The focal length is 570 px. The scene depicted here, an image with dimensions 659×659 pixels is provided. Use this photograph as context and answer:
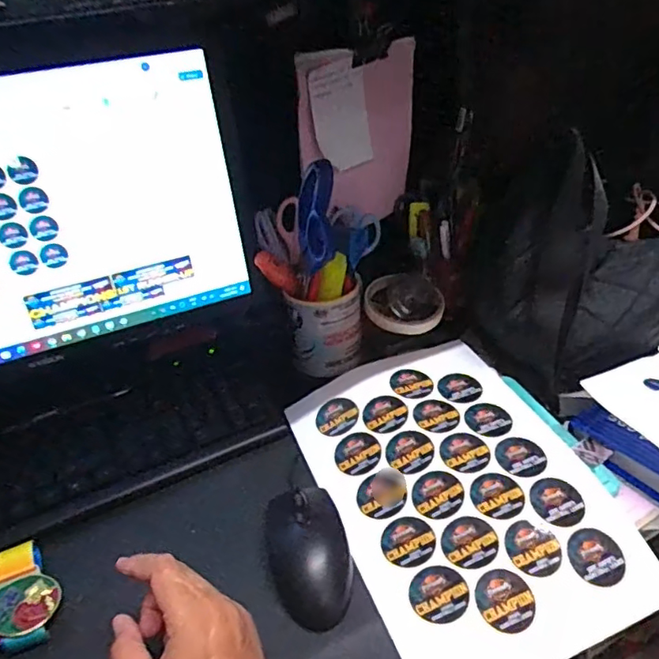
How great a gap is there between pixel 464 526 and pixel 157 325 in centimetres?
35.1

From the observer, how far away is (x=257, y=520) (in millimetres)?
472

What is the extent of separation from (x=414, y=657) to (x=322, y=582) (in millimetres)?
79

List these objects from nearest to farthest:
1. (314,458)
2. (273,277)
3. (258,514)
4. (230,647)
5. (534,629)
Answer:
(230,647)
(534,629)
(258,514)
(314,458)
(273,277)

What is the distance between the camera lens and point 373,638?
1.276 feet

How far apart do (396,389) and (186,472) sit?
8.27 inches

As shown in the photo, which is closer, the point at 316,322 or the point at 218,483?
the point at 218,483

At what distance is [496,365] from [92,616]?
41.8cm

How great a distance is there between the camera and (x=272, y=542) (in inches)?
17.62

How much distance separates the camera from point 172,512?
18.99 inches

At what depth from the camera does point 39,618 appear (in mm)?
409

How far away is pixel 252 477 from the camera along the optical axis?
510mm

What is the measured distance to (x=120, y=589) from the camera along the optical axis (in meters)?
0.426

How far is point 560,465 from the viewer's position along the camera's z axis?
0.482 metres

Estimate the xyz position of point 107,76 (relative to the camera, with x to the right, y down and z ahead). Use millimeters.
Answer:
(-189, -215, 486)

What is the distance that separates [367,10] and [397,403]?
14.30 inches

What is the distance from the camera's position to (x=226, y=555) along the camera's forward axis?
450 mm

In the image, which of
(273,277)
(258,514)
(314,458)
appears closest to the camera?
(258,514)

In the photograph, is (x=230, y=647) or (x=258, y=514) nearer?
(x=230, y=647)

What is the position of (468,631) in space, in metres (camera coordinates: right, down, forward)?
(0.096, 0.208, 0.394)

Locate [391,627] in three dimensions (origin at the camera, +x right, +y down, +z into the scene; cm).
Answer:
(4.3, 20.5, 39.3)

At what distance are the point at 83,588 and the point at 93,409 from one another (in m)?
0.184

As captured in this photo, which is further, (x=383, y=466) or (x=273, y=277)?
(x=273, y=277)
